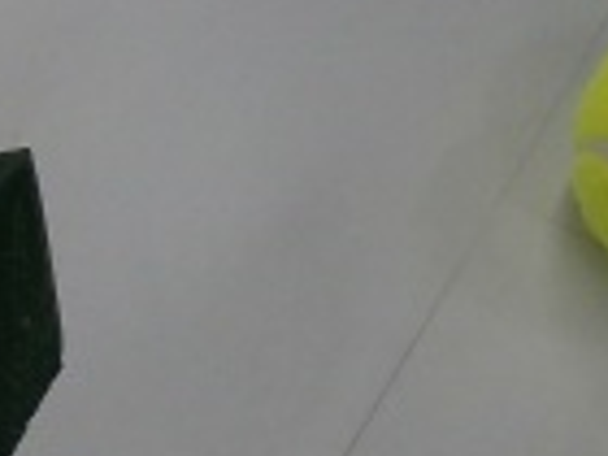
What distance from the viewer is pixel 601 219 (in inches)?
8.38

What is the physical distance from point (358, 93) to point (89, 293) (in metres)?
0.09

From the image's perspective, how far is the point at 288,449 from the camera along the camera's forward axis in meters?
0.20

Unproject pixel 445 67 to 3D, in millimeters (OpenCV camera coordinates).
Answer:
(40, -45, 266)

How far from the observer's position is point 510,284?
8.99 inches

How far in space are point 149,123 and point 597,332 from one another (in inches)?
4.85

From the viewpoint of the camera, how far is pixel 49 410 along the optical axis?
20.2cm

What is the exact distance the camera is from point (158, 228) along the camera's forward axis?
22.8cm

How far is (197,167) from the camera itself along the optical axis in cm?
23.9

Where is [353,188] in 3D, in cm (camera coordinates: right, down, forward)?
(1.3, -1.0, 24.0)

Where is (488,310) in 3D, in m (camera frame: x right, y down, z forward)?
(0.045, 0.020, 0.224)

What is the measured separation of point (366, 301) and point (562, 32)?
0.11 m

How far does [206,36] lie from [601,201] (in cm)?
11.7

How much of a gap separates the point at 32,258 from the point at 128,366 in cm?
11.7

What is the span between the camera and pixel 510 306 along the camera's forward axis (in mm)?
225

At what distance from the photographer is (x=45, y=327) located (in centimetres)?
9.8

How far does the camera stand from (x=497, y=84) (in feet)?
0.87

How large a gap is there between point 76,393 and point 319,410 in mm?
52
